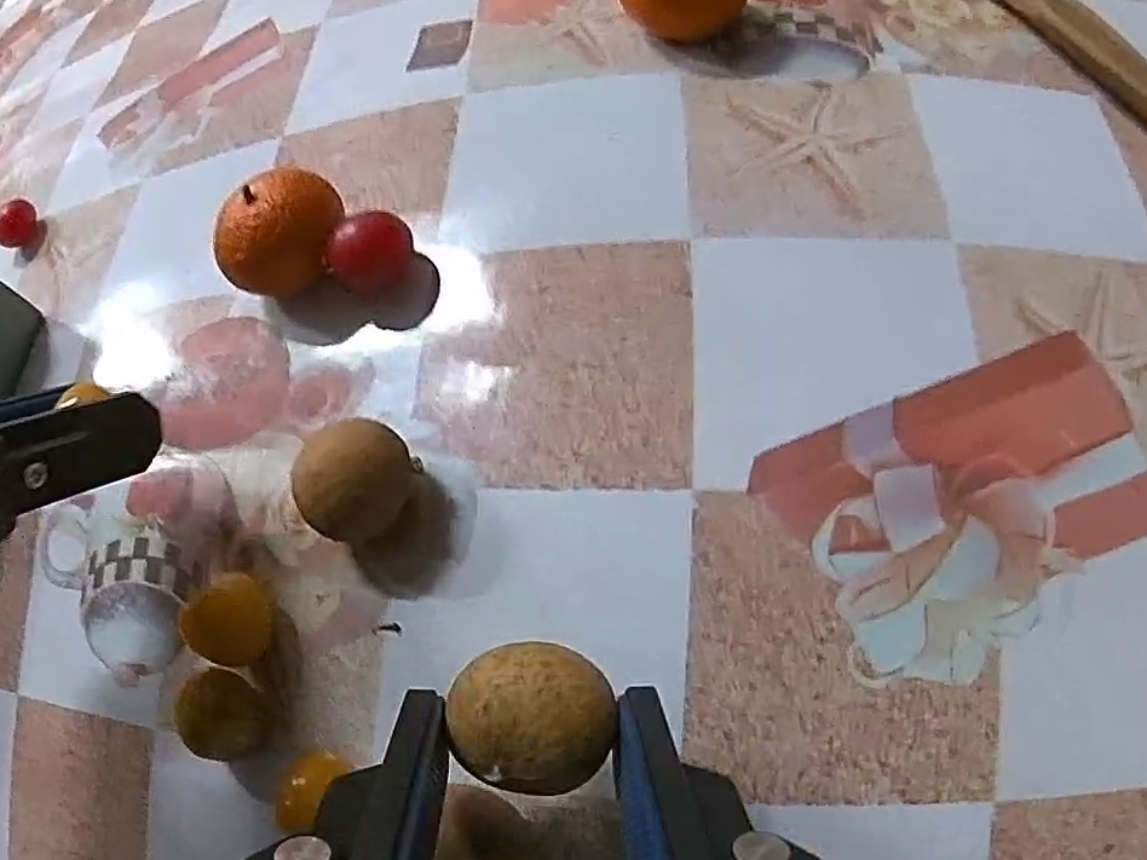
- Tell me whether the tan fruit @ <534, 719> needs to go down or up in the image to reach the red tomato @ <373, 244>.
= up
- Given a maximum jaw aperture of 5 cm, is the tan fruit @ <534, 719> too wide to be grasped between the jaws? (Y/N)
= N
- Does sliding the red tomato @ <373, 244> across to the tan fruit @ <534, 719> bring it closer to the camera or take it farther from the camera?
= closer
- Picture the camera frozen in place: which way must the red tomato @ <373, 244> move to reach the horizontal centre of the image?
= right
